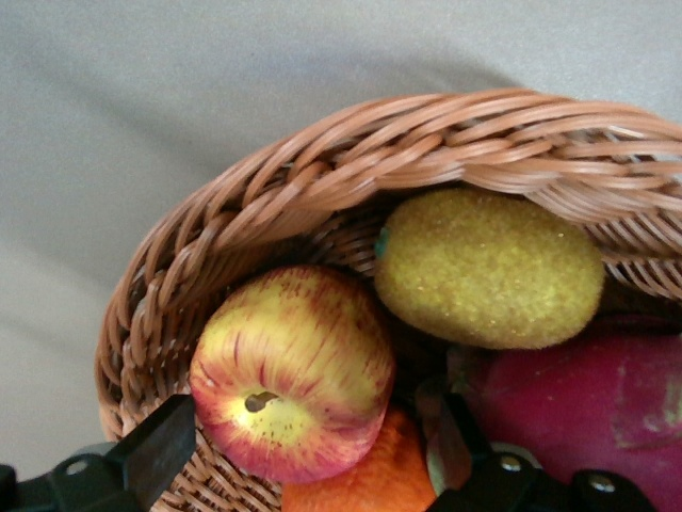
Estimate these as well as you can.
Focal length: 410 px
<question>Suppose I mirror this picture across its horizontal axis. Would the kiwi at pixel (482,269) then appear on the left or right?</question>
<answer>right</answer>
<question>To list the kiwi at pixel (482,269) after the apple at pixel (292,370) when naming things across the image from one edge to the other, which edge, left or right, do you begin at?</question>
<answer>left</answer>
